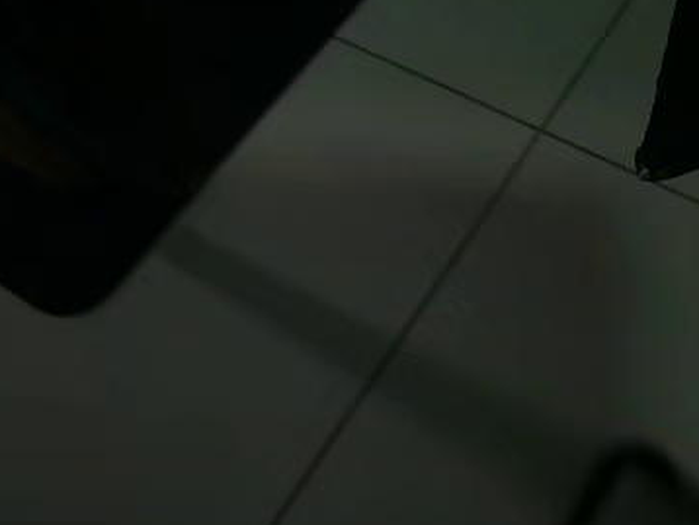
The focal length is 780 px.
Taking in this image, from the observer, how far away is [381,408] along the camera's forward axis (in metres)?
0.526

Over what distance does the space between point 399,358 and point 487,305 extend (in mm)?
73

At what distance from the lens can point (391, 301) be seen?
1.831 ft

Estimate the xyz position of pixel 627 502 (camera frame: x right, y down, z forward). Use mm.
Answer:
(169, 146, 464)

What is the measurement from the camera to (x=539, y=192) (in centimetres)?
58.3

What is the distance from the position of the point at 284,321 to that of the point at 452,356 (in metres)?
0.123

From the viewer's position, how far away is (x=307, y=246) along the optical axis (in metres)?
0.582

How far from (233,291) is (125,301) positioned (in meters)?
0.082

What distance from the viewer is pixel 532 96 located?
0.621m

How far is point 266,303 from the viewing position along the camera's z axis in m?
0.567

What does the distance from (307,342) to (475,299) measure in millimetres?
124

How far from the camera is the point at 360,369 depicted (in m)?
0.539

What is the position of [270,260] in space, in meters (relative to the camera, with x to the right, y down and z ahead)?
(-0.060, -0.002, 0.581)

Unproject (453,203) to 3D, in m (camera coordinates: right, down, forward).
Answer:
(0.079, -0.045, 0.585)

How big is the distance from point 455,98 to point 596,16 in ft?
0.481

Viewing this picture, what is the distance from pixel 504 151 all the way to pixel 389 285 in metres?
0.144

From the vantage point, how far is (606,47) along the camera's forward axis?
2.082 ft

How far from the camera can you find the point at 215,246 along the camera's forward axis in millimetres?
590
